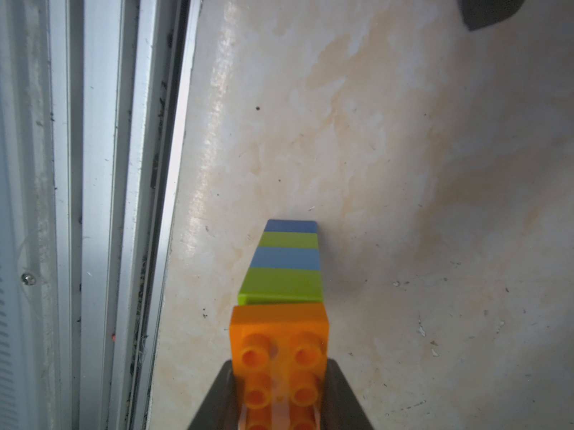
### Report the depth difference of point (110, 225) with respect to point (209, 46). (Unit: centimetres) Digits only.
3.2

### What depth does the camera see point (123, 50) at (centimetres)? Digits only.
13.5

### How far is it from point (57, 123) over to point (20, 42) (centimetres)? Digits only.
3.9

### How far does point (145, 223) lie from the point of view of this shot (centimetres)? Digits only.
17.1

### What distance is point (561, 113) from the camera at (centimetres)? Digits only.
13.2

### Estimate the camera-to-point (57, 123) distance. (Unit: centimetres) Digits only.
14.7

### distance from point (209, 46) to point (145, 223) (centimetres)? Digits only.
11.5

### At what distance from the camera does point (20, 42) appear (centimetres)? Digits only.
13.4

